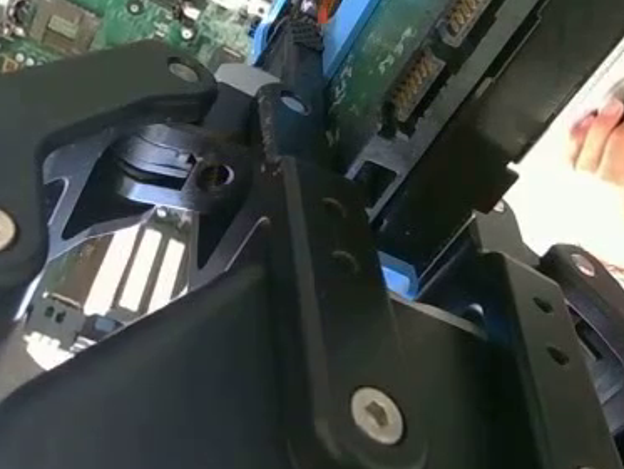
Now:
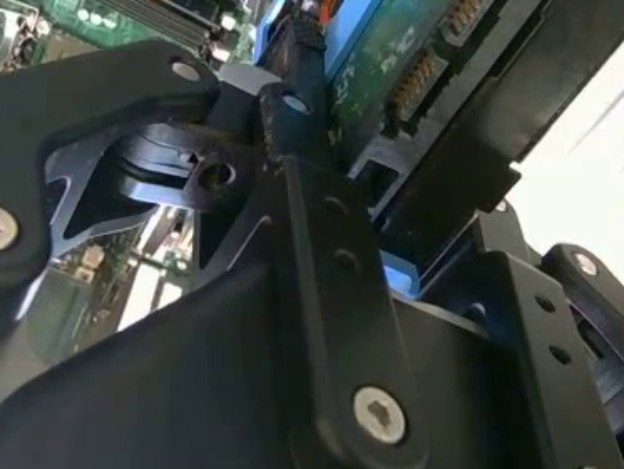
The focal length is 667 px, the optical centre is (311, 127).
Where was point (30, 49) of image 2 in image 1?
[24, 10]
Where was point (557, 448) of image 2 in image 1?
on the gripper
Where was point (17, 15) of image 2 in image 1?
out of view
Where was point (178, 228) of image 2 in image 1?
hidden
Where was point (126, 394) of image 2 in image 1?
on the gripper
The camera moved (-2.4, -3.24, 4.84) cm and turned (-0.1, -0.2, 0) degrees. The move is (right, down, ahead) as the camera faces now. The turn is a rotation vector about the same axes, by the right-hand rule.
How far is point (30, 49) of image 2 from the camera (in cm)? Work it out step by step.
In image 1: (24, 10)
Lens distortion: small
Corrected for the turn = (24, 10) rotated by (0.1, 0.2, 0) degrees = (27, 9)
Parallax in y = 9 - 49 = -40 px
Pixels from centre = 9 - 127 = -118 px
Depth = (focal length · move down - pixels from centre · move ahead) / parallax = (667 · (-3.24) - (-118) · 4.84) / (-40) = (-2161.08 - (-571.12)) / (-40) = -1589.96 / (-40) = 39.7 cm
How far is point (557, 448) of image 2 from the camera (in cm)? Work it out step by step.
In image 1: it moves with the camera, so can't triangulate
Estimated depth ≈ 6.9 cm
